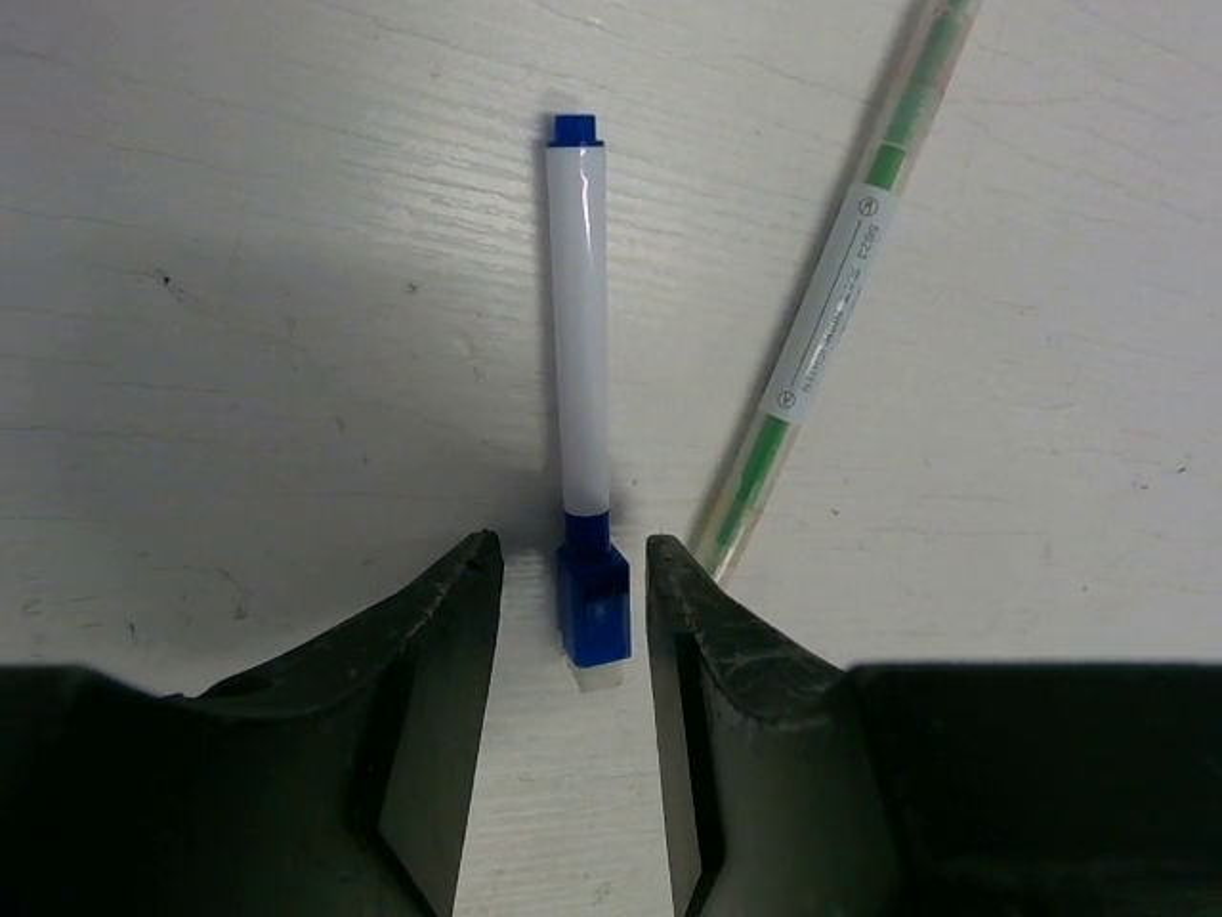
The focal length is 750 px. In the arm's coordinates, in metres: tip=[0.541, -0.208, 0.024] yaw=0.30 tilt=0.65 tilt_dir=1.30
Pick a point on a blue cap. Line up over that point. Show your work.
Blue cap: at (592, 572)
Going straight down, the gripper lands at: (569, 550)
Error right in the image ≈ 0.003 m
Error up in the image ≈ -0.002 m
Image right, in the arm's axes = (cos(yaw), sin(yaw)) = (cos(0.30), sin(0.30)) = (0.955, 0.296)
Image up, in the arm's axes = (-sin(yaw), cos(yaw)) = (-0.296, 0.955)
Move = error right × image right + error up × image up = 0.003 × (0.955, 0.296) + (-0.002) × (-0.296, 0.955) = (0.003, -0.001) m
Target = tip + move = (0.541, -0.208) + (0.003, -0.001) = (0.544, -0.209) m
Length of the move = √(0.003² + (-0.001)²) = 0.003 m
Lined up before moving (within 0.02 m)? 0.003 < 0.02, so yes
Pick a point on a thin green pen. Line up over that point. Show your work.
Thin green pen: at (940, 33)
Going straight down, the gripper lands at: (569, 550)
Error right in the image ≈ 0.077 m
Error up in the image ≈ 0.096 m
Image right, in the arm's axes = (cos(yaw), sin(yaw)) = (cos(0.30), sin(0.30)) = (0.955, 0.296)
Image up, in the arm's axes = (-sin(yaw), cos(yaw)) = (-0.296, 0.955)
Move = error right × image right + error up × image up = 0.077 × (0.955, 0.296) + 0.096 × (-0.296, 0.955) = (0.045, 0.114) m
Target = tip + move = (0.541, -0.208) + (0.045, 0.114) = (0.586, -0.094) m
Length of the move = √(0.045² + 0.114²) = 0.123 m
Lined up before moving (within 0.02 m)? 0.123 ≥ 0.02, so no
